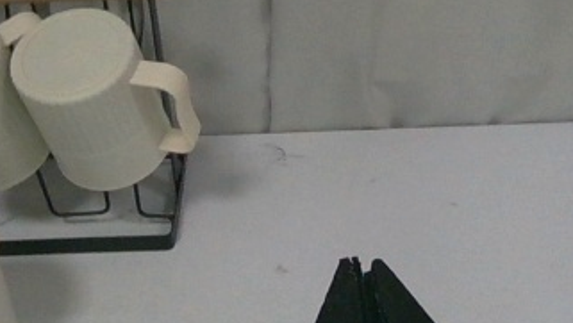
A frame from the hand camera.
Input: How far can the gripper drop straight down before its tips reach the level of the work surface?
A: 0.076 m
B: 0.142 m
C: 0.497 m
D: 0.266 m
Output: D
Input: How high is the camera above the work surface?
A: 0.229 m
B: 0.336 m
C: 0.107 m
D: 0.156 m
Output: B
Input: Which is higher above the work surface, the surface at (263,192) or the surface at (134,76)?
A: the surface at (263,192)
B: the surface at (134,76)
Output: B
